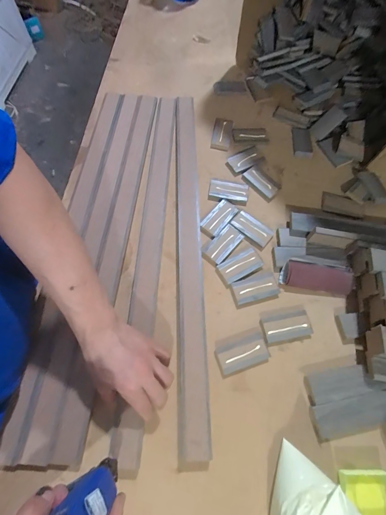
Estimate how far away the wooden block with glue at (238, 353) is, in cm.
41.8
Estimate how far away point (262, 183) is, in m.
0.549
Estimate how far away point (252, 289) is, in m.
0.459
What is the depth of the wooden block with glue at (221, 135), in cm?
60.2
